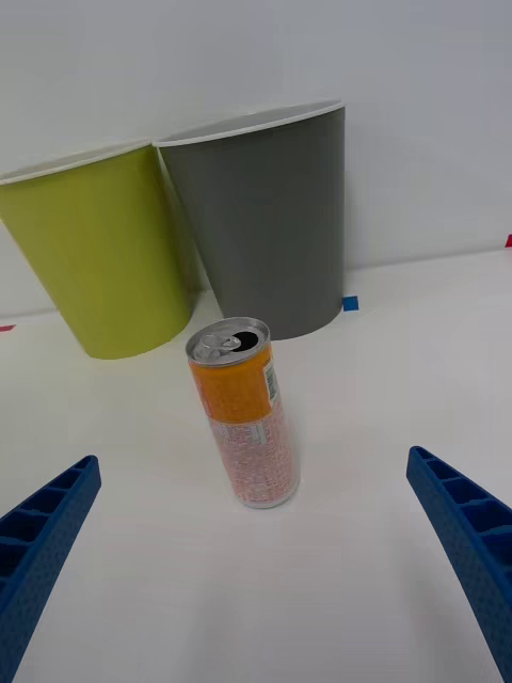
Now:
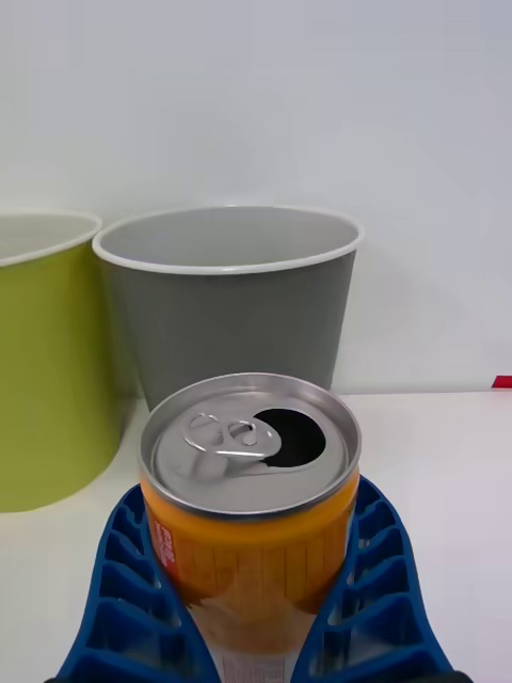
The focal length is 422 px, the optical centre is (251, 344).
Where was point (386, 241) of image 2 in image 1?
[389, 121]
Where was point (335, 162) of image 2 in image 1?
[335, 57]
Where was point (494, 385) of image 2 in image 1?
[506, 245]
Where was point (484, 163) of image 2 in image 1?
[470, 29]
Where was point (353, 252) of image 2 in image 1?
[338, 112]
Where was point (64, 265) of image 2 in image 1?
[133, 160]
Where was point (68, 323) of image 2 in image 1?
[141, 207]
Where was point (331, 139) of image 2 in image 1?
[328, 36]
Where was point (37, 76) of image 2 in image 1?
[96, 30]
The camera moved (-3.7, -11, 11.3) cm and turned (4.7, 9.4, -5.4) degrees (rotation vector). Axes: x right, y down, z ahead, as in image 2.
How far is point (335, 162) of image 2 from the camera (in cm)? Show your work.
In image 1: (335, 57)
Lens distortion: too large to triangulate
Estimated depth ≈ 40.4 cm
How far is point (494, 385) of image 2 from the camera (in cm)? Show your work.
In image 1: (506, 245)
Lens distortion: small
With the camera's turn undone = (506, 245) rotated by (-4.7, -9.4, 5.4) degrees = (422, 306)
Shift in y = 306 - 385 = -79 px
Pixels from centre = 306 - 344 = -38 px
Depth = (focal length × move down - pixels from centre × move ahead) / shift = (422 × (-11) - (-38) × 11.3) / (-79) = (-4642 - (-429.4)) / (-79) = -4212.6 / (-79) = 53.3 cm
